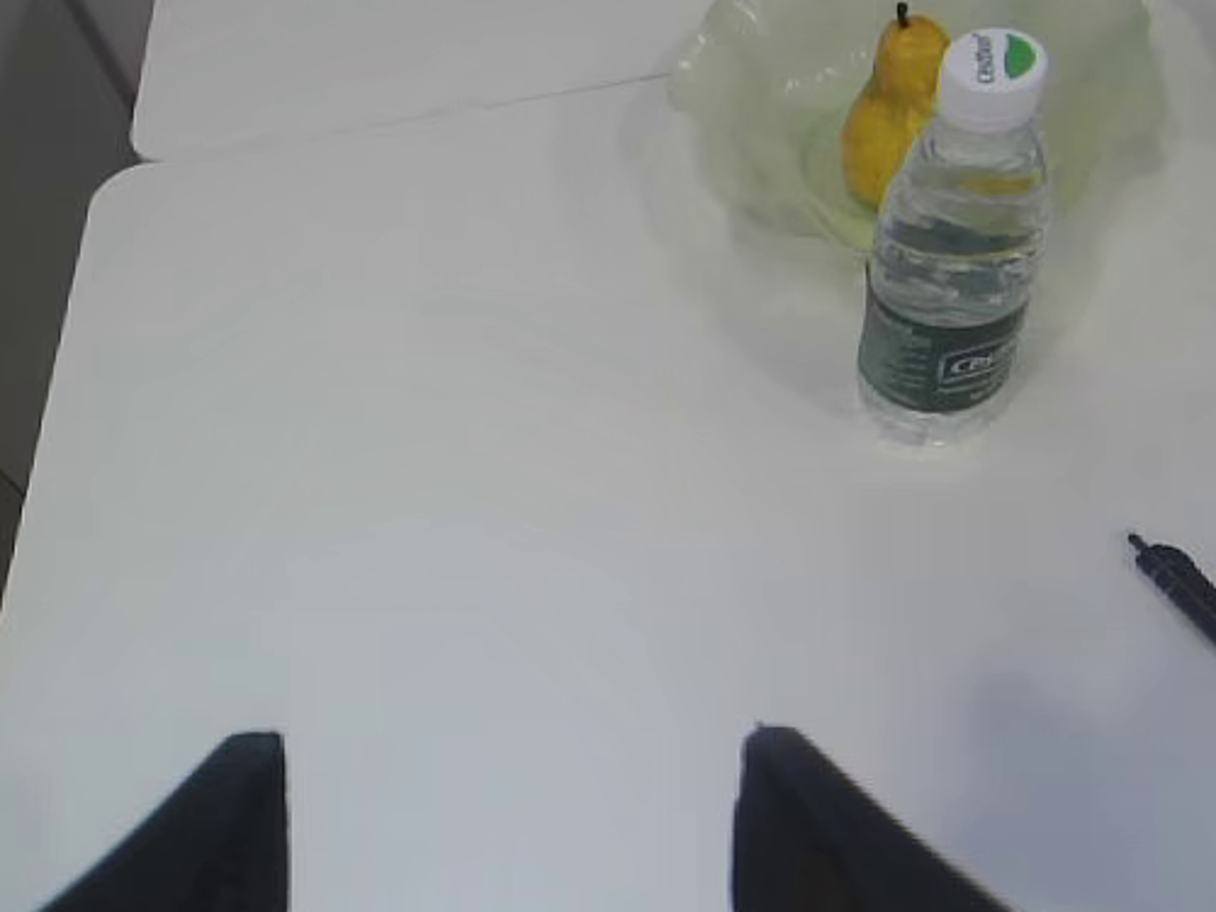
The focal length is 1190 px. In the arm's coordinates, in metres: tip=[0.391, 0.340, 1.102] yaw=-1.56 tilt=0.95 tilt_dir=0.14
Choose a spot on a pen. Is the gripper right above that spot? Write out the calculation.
Pen: at (1168, 565)
Spot straight below the gripper: below the picture
Gap right in the picture ≈ 0.204 m
Gap up in the picture ≈ 0.192 m
Picture right, in the arm's axes = (cos(yaw), sin(yaw)) = (cos(-1.56), sin(-1.56)) = (0.011, -1.000)
Picture up, in the arm's axes = (-sin(yaw), cos(yaw)) = (1.000, 0.011)
Move = gap right × picture right + gap up × picture up = 0.204 × (0.011, -1.000) + 0.192 × (1.000, 0.011) = (0.194, -0.202) m
Target = tip + move = (0.391, 0.340) + (0.194, -0.202) = (0.585, 0.138) m
Distance to move = √(0.194² + (-0.202)²) = 0.280 m
Lined up (within 0.02 m)? 0.280 ≥ 0.02, so no
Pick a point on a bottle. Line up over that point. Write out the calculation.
Bottle: at (966, 205)
Spot straight below the gripper: below the picture
Gap right in the picture ≈ 0.127 m
Gap up in the picture ≈ 0.269 m
Picture right, in the arm's axes = (cos(yaw), sin(yaw)) = (cos(-1.56), sin(-1.56)) = (0.011, -1.000)
Picture up, in the arm's axes = (-sin(yaw), cos(yaw)) = (1.000, 0.011)
Move = gap right × picture right + gap up × picture up = 0.127 × (0.011, -1.000) + 0.269 × (1.000, 0.011) = (0.270, -0.124) m
Target = tip + move = (0.391, 0.340) + (0.270, -0.124) = (0.661, 0.216) m
Distance to move = √(0.270² + (-0.124)²) = 0.297 m
Lined up to begin with (within 0.02 m)? 0.297 ≥ 0.02, so no
